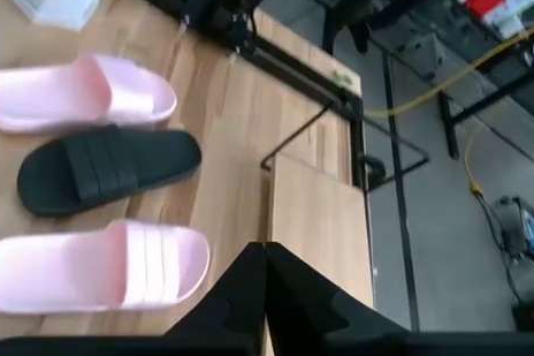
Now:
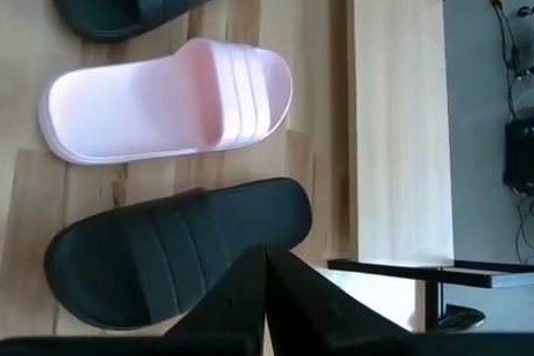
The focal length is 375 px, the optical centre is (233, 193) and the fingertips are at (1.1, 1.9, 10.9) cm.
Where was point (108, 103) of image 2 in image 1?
[38, 263]
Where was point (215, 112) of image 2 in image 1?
[123, 278]
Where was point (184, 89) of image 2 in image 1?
[106, 257]
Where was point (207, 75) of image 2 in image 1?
[121, 248]
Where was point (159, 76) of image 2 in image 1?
[87, 245]
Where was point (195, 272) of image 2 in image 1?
out of view
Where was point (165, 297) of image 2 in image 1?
out of view
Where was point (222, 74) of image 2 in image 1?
[133, 249]
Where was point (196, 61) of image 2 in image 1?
[115, 237]
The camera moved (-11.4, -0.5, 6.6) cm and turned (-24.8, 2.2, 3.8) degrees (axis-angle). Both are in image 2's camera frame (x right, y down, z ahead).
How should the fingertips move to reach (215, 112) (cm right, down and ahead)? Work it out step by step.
Same point in image 1: (123, 278)
Lens distortion: small
With the camera's turn undone = (123, 278) rotated by (24.8, -2.2, -3.8) degrees = (108, 121)
Disparity in x = 108 - 215 = -107 px
Pixels from centre = 108 - 233 = -125 px
Depth = (focal length * move right - pixels from centre * move ahead) / disparity = (375 * (-11.4) - (-125) * 6.6) / (-107) = (-4275 - (-825)) / (-107) = -3450 / (-107) = 32.2 cm
Right of the camera = (x - centre x) * depth / focal length = (215 - 233) * 32.2 / 375 = -1.5 cm
Down from the camera = (y - centre y) * depth / focal length = (112 - 193) * 32.2 / 375 = -7.0 cm
Offset = (right, down, depth) - fingertips = (-1.5, -7.0, 32.2) - (1.1, 1.9, 10.9) = (-2.6, -8.9, 21.3) cm
Between the fingers? no
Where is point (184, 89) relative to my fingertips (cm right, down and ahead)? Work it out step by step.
Same point in image 1: (106, 257)
Lens distortion: small
With the camera's turn undone = (106, 257) rotated by (24.8, -2.2, -3.8) degrees = (86, 101)
Disparity in x = 86 - 184 = -98 px
Pixels from centre = 86 - 233 = -147 px
Depth = (focal length * move right - pixels from centre * move ahead) / disparity = (375 * (-11.4) - (-147) * 6.6) / (-98) = (-4275 - (-970.2)) / (-98) = -3304.8 / (-98) = 33.7 cm
Right of the camera = (x - centre x) * depth / focal length = (184 - 233) * 33.7 / 375 = -4.4 cm
Down from the camera = (y - centre y) * depth / focal length = (89 - 193) * 33.7 / 375 = -9.3 cm
Offset = (right, down, depth) - fingertips = (-4.4, -9.3, 33.7) - (1.1, 1.9, 10.9) = (-5.5, -11.2, 22.8) cm
Between the fingers? no
